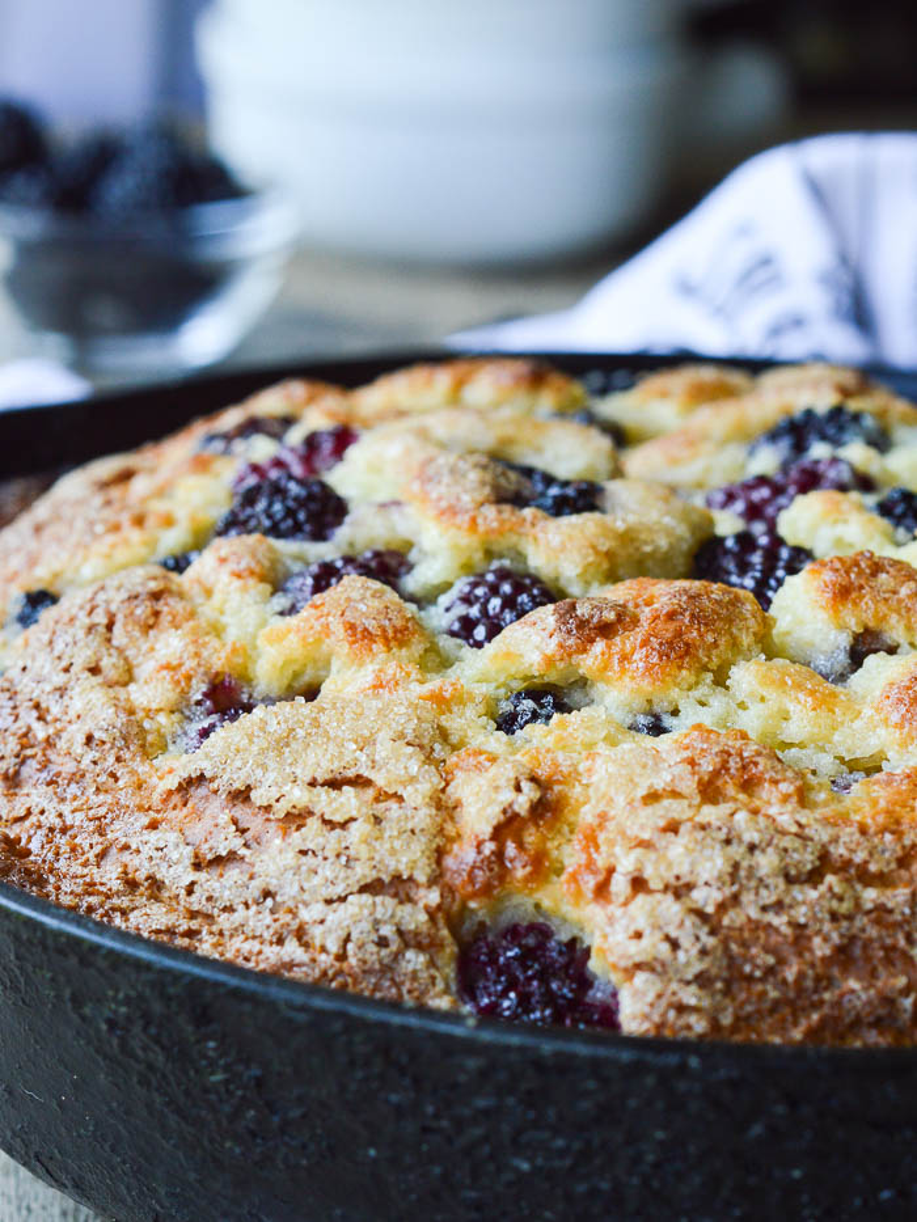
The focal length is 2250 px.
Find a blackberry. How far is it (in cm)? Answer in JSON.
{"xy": [785, 489], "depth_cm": 35.1}
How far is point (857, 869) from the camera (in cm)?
27.9
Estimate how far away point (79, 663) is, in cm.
32.3
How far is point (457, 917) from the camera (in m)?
0.284
